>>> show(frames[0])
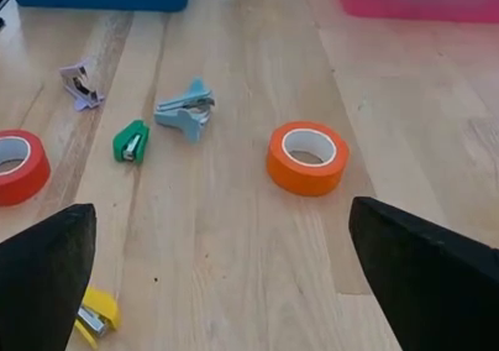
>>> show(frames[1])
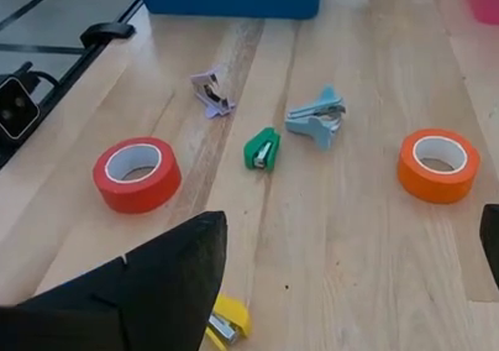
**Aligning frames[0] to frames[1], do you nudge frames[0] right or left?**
right

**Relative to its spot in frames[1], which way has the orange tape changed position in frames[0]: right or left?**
left

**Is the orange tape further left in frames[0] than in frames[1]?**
yes

